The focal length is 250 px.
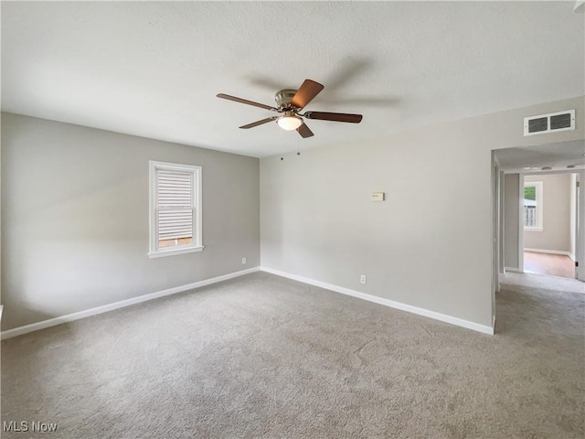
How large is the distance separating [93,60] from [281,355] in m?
2.91

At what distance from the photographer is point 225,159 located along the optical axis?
484cm

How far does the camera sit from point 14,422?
167 cm

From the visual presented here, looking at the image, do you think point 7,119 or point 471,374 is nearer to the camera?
point 471,374

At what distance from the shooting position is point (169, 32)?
1517mm

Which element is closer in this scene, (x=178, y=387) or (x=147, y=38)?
(x=147, y=38)

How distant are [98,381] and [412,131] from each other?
4.35 meters

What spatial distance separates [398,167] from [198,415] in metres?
3.50

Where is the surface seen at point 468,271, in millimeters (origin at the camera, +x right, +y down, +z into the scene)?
(2132, 626, 2984)

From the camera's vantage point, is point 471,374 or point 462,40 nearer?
point 462,40

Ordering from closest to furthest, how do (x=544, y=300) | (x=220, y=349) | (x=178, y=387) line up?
(x=178, y=387) < (x=220, y=349) < (x=544, y=300)

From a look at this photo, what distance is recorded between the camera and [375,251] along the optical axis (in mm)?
3771

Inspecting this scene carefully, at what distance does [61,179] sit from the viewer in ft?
10.1

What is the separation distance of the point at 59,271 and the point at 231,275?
260 centimetres

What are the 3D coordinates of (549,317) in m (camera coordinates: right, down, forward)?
(3.31, 1.26, 3.17)

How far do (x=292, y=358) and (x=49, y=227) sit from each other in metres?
3.28

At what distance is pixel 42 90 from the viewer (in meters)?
2.24

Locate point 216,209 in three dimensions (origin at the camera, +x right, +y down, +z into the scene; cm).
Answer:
(-146, -18, 473)

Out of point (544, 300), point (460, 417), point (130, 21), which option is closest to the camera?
point (130, 21)

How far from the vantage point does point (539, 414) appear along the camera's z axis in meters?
1.72

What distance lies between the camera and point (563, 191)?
6.85 meters

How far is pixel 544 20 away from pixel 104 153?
4.50 meters

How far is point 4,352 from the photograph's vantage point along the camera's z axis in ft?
8.08
